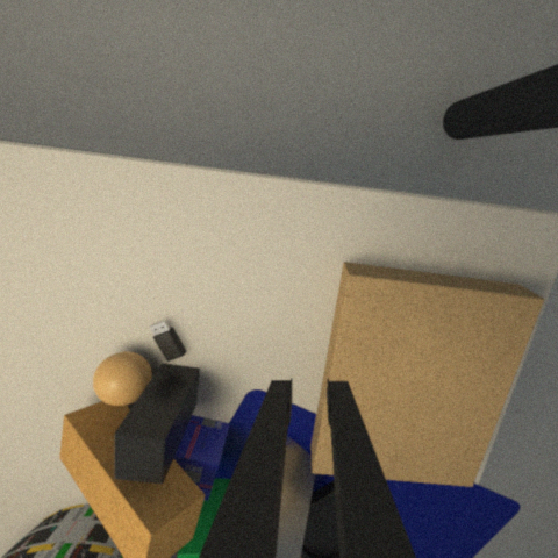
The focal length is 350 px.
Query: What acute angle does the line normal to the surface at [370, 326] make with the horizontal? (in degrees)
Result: 90
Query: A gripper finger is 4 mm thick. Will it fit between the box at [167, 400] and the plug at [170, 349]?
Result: Yes
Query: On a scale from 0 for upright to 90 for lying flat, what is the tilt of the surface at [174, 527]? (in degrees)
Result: 38
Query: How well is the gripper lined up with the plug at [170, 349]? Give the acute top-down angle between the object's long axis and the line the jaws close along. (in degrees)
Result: 69
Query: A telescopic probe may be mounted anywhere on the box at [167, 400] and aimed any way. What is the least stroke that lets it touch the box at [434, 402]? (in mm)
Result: 110
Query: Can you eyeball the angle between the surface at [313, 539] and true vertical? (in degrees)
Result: 89
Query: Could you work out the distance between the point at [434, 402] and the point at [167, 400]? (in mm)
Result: 212
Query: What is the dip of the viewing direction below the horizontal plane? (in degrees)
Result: 71
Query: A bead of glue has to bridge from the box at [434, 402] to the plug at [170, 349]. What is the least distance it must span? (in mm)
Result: 122
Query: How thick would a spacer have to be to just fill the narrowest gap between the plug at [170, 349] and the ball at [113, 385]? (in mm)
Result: 14
